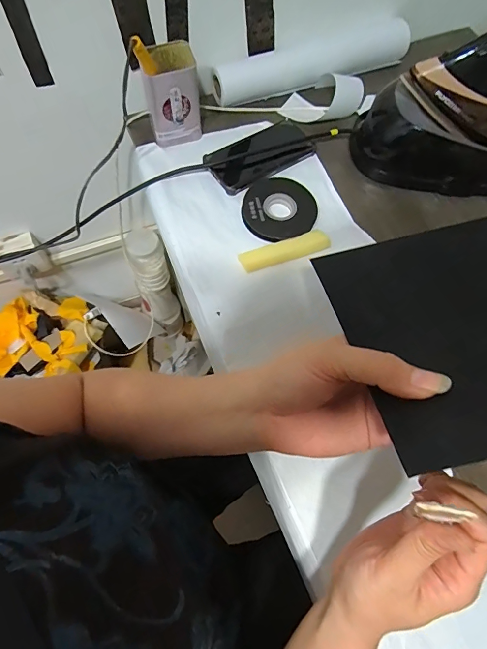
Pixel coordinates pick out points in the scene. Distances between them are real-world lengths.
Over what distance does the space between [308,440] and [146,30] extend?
593 mm

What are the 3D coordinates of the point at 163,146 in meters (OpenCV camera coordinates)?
(-0.126, -0.278, 0.601)

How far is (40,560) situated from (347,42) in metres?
0.816

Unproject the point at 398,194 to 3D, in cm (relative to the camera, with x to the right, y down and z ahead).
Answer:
(24.4, -20.5, 60.5)

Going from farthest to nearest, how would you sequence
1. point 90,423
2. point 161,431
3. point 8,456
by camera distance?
point 90,423
point 161,431
point 8,456

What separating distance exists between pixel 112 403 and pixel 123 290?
811 millimetres

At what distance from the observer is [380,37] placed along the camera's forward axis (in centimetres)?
67.0

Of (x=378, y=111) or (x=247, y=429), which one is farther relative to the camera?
(x=378, y=111)

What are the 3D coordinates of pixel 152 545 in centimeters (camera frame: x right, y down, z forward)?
(-6.5, 15.8, 27.6)

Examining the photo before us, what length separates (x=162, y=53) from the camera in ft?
1.763

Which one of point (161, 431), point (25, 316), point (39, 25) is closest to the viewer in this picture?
point (161, 431)

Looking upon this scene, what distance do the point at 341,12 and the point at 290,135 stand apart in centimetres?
23.6

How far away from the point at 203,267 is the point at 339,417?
317 mm

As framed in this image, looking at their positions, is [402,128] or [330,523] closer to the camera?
[330,523]

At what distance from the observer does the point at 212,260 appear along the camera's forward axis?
51.0 centimetres

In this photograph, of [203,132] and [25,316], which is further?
[25,316]

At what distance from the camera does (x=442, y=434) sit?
0.186 m

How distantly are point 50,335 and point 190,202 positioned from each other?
1.742ft

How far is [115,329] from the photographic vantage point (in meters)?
0.972

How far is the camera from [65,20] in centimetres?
50.5

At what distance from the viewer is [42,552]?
20.7 cm

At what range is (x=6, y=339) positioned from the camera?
0.888m

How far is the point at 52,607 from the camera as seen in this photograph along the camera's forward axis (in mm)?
193
